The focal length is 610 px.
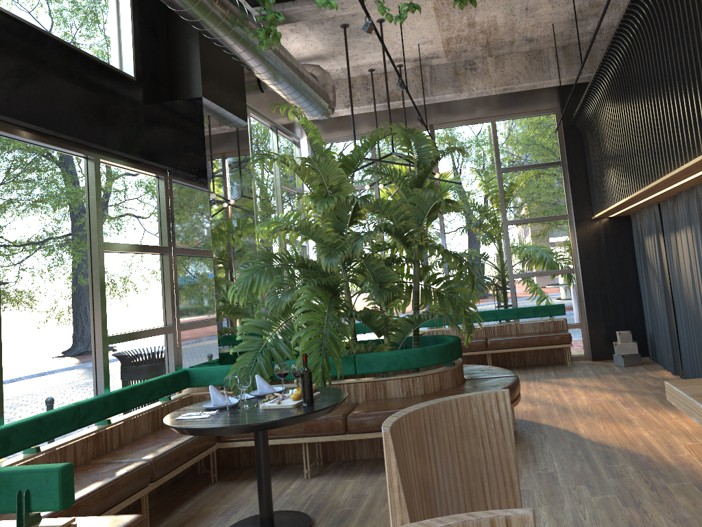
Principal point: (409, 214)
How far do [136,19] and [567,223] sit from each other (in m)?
6.43

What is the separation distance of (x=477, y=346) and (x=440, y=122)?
136 inches

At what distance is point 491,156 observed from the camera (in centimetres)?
943

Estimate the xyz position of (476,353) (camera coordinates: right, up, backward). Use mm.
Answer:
(954, -1939, -8543)

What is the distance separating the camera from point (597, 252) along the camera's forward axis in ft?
29.0

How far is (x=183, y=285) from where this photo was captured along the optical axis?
5.47m

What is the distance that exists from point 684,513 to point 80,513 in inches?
127

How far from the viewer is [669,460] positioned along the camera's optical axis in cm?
422

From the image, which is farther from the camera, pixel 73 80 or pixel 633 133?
pixel 633 133

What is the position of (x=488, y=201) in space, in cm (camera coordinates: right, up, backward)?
(122, 21, -938)

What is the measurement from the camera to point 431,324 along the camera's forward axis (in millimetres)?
9150

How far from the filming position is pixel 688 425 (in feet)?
16.5

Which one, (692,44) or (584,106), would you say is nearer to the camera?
(692,44)

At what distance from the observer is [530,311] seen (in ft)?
29.4

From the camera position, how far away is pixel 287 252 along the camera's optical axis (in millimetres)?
5907

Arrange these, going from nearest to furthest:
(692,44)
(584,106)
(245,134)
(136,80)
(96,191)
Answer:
(692,44) < (96,191) < (136,80) < (245,134) < (584,106)

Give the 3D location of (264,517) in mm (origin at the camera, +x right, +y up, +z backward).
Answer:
(-860, -1809, -3646)

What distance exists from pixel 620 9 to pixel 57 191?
254 inches

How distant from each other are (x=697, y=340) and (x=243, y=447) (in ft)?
14.8

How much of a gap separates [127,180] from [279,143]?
3.92 m

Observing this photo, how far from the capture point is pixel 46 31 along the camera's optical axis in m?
4.06

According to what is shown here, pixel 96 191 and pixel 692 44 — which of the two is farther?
pixel 96 191

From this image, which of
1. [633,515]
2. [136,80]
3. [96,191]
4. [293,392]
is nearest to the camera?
[633,515]
